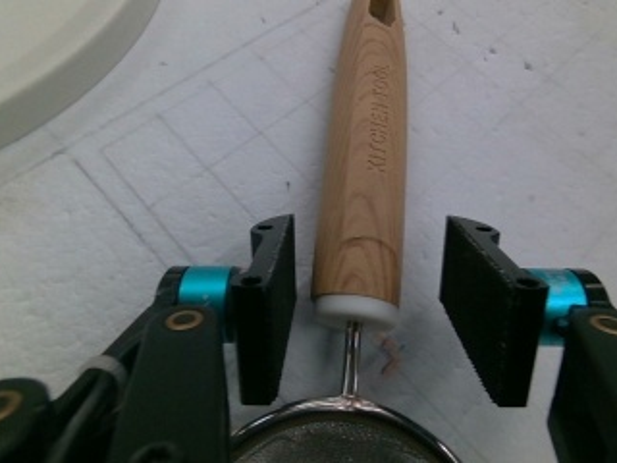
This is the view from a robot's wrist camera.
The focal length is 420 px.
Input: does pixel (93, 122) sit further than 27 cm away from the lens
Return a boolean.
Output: false
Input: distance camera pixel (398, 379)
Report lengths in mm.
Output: 104
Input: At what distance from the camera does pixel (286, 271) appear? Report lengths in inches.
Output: 3.5
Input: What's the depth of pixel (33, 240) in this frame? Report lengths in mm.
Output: 111
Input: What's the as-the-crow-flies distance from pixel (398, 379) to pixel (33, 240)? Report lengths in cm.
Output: 10.0
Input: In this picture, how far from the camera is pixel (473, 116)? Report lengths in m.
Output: 0.140
